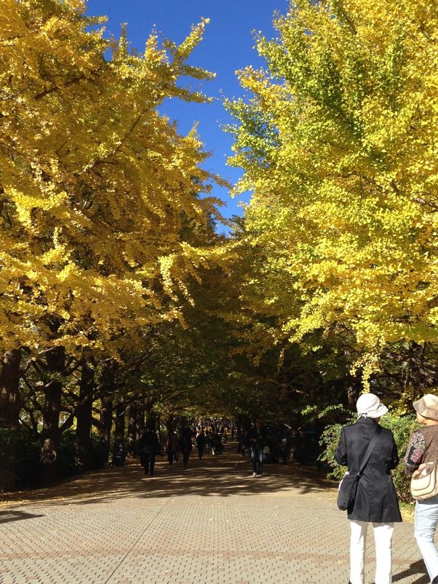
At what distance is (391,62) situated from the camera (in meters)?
6.77

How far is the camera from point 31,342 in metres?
8.10

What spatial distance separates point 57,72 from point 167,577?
26.6 feet

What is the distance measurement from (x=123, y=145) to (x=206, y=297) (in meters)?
6.11

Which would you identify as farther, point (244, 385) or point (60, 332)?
point (244, 385)

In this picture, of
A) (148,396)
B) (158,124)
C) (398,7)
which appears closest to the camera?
(398,7)

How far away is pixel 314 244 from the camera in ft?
29.9

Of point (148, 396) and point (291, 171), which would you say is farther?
point (148, 396)

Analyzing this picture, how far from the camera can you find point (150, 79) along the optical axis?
26.9 ft

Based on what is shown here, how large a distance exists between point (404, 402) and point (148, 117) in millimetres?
7665

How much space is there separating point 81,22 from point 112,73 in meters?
1.03

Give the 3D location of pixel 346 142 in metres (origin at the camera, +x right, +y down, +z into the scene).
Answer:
(1.88, -2.20, 7.36)

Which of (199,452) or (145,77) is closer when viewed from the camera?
(145,77)

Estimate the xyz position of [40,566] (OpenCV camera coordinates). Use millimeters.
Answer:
(-1722, 2645, 4839)

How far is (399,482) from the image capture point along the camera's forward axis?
8.23 metres

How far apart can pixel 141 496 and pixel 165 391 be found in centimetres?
1088

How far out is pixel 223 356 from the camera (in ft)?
50.3

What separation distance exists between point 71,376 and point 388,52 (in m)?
16.4

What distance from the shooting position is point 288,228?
30.5ft

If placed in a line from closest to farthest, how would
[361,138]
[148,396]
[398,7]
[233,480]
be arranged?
[361,138]
[398,7]
[233,480]
[148,396]

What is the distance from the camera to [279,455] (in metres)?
21.1

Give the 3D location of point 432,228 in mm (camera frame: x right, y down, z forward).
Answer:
(2906, -871, 6782)

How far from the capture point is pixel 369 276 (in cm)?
674
